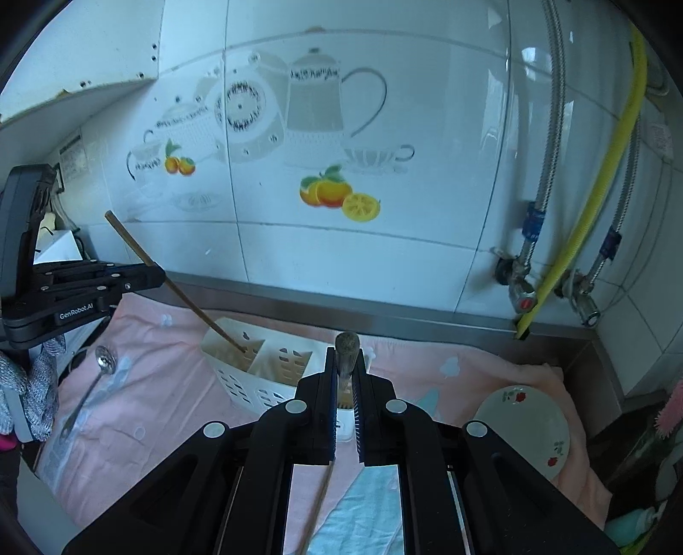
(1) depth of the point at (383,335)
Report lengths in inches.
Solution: 15.3in
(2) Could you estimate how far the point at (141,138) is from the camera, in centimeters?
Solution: 27.3cm
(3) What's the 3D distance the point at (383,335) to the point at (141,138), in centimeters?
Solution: 50.4cm
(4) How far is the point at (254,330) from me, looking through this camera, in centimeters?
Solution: 30.9cm
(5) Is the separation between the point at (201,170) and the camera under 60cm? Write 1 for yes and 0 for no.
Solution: 1
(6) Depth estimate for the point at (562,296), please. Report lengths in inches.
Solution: 11.7in
